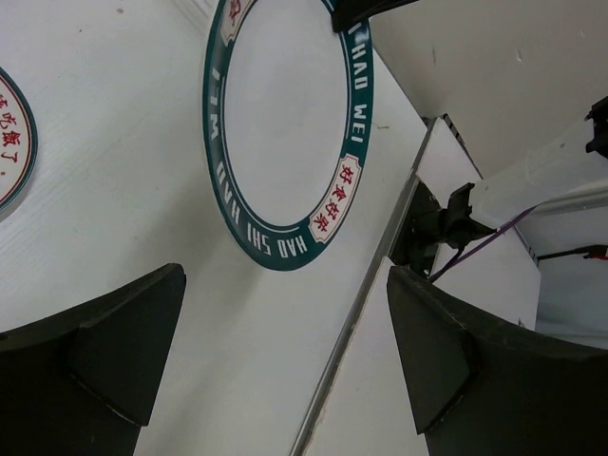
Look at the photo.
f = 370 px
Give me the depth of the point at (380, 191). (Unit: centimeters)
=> about 65.9 cm
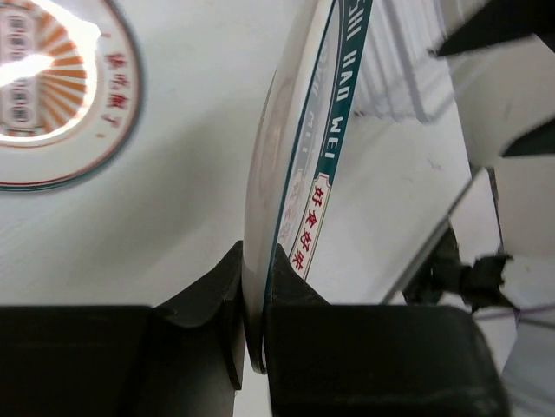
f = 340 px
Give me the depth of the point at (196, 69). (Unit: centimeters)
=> about 33.1 cm
